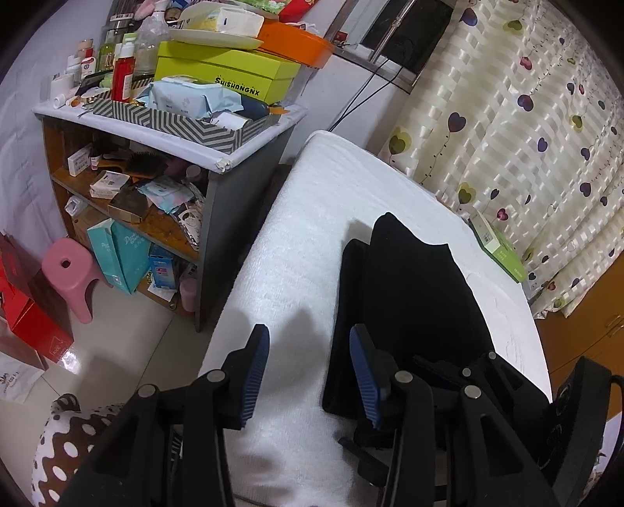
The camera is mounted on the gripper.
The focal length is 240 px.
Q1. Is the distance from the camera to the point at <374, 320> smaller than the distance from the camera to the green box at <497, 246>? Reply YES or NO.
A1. YES.

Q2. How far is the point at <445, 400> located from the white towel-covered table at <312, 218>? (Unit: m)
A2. 0.200 m.

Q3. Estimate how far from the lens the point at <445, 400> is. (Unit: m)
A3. 0.066 m.

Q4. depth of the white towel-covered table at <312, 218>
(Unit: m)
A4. 0.236 m.

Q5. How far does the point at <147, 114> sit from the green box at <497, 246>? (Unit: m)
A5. 0.761 m.

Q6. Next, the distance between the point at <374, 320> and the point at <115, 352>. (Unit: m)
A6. 0.793 m.

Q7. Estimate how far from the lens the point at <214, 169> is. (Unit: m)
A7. 0.262 m.

